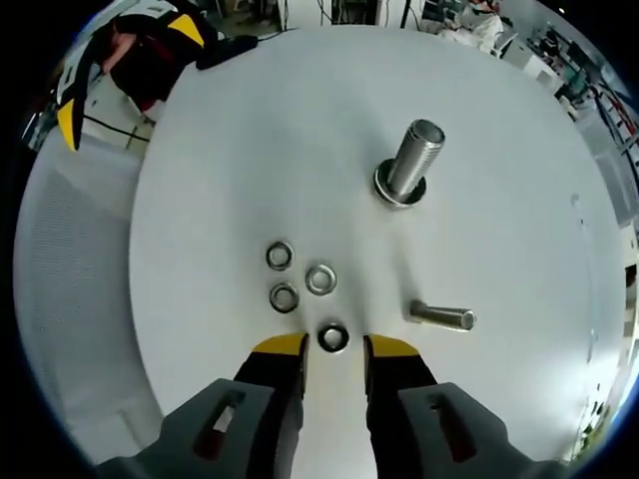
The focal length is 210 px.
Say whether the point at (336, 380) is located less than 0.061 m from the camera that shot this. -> No
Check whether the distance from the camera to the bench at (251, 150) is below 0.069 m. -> No
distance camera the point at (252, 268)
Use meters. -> 0.136 m
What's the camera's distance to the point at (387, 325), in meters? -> 0.126 m
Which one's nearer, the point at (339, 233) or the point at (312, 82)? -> The point at (339, 233)
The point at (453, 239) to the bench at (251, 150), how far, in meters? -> 0.178 m
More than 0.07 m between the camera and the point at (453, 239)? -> Yes
